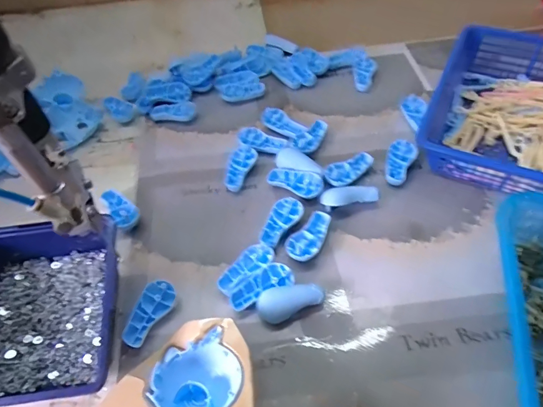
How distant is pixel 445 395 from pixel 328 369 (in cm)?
10.3

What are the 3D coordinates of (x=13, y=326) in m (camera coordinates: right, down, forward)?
(-0.255, 0.121, 0.385)

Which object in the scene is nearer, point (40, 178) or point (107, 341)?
point (40, 178)

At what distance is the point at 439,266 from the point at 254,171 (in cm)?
24.7

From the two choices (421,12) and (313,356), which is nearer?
(313,356)

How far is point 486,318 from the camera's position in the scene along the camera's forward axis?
1.300 feet

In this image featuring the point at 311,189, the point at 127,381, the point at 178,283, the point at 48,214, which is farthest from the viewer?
the point at 311,189

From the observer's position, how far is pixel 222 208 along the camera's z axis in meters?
0.490

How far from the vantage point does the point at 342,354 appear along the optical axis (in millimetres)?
383

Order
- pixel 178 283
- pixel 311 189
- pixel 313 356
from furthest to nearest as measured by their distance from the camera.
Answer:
pixel 311 189, pixel 178 283, pixel 313 356

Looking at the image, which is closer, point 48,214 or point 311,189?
point 48,214

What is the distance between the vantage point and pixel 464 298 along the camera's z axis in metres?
0.407

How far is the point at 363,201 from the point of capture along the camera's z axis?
47.6 centimetres

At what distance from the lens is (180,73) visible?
0.620 metres

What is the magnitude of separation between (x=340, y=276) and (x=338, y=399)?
0.122 meters

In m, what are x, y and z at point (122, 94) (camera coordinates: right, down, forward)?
(-0.235, -0.172, 0.625)

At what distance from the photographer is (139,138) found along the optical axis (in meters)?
0.579

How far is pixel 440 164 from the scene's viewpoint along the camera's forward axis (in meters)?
0.515

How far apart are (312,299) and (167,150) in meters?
0.303

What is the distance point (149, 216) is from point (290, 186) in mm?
178

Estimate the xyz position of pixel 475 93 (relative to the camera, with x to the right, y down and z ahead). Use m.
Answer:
(0.292, -0.157, 0.587)

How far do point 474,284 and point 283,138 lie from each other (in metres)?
0.295

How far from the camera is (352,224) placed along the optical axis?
0.471 meters
